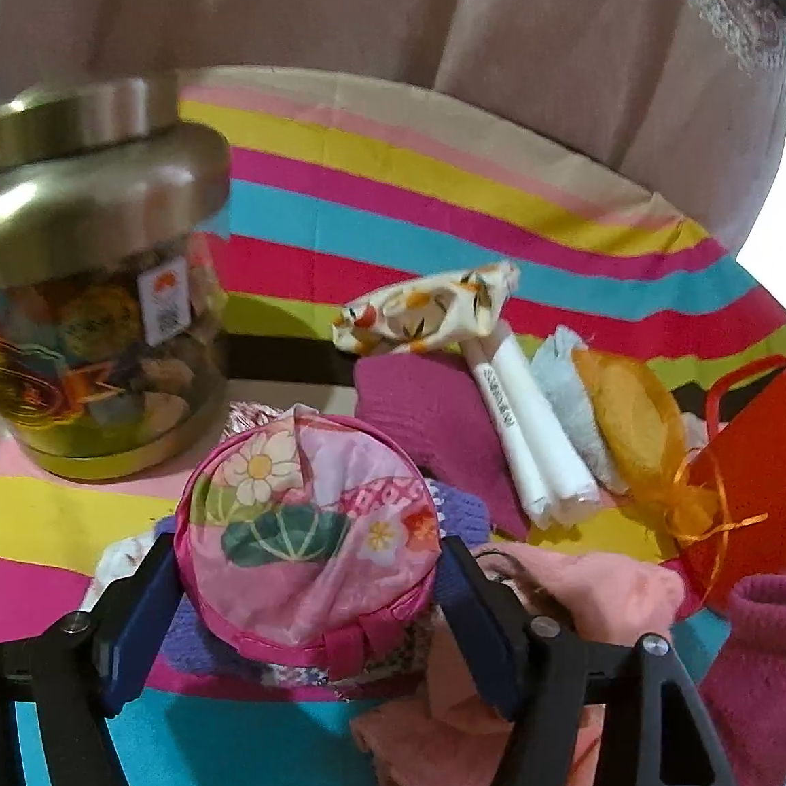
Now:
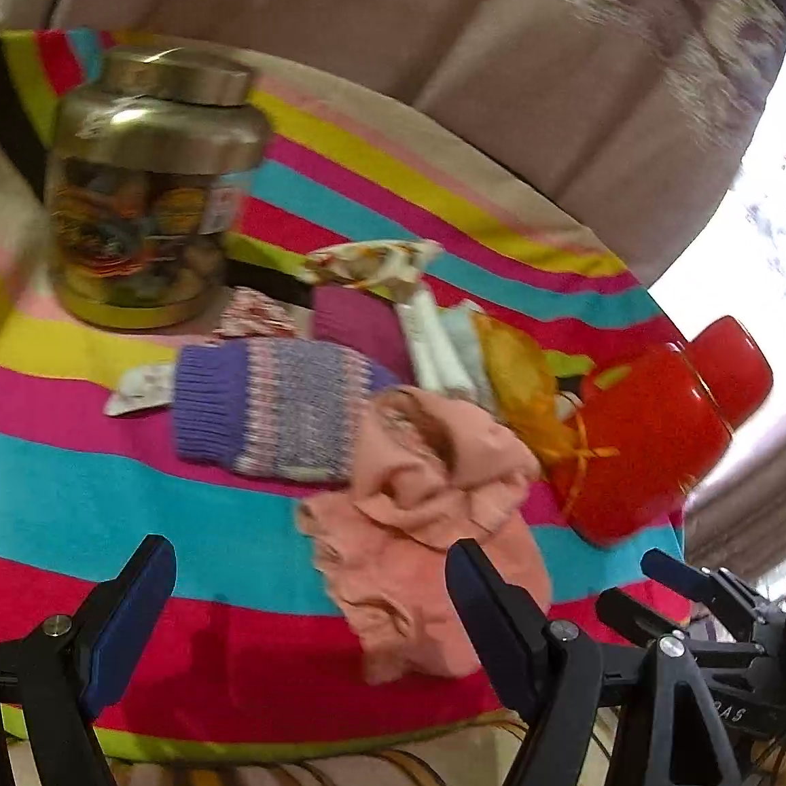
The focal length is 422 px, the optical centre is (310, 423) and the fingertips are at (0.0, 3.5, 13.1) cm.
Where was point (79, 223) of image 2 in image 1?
out of view
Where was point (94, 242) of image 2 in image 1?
[12, 392]
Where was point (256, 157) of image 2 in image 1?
[211, 199]
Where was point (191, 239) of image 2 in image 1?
[138, 355]
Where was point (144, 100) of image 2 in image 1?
[14, 173]
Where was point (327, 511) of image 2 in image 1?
[393, 739]
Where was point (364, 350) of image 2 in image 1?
[436, 456]
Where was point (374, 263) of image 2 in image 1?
[431, 313]
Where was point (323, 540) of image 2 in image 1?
[389, 776]
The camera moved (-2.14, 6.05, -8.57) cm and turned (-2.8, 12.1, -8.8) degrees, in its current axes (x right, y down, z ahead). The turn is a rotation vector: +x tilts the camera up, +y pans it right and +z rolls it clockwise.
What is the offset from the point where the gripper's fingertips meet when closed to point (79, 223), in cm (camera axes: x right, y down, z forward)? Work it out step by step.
Same point in image 1: out of view, so can't triangulate
Estimated depth ≈ 18.6 cm
Right of the camera ≈ -12.6 cm
Down from the camera ≈ -11.0 cm
Offset = (right, down, depth) - fingertips = (-12.6, -11.0, 18.6) - (0.0, 3.5, 13.1) = (-12.6, -14.5, 5.5) cm
Is that point where the fingertips would close? no
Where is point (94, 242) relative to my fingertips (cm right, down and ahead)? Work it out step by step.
Same point in image 1: (12, 392)
Lens distortion: large, but it has little effect on this depth
With the camera's turn undone = (12, 392) rotated by (2.8, -12.1, 8.8) degrees = (-138, 300)
Shift in x = -138 - 94 = -232 px
Pixels from centre = -138 - 310 = -448 px
Depth = (focal length * move right - pixels from centre * move ahead) / shift = (422 * (-2.14) - (-448) * (-8.57)) / (-232) = (-903.08 - 3839.36) / (-232) = -4742.44 / (-232) = 20.4 cm
Right of the camera ≈ -12.4 cm
Down from the camera ≈ -10.4 cm
Offset = (right, down, depth) - fingertips = (-12.4, -10.4, 20.4) - (0.0, 3.5, 13.1) = (-12.4, -13.9, 7.3) cm
Is that point where the fingertips would close? no
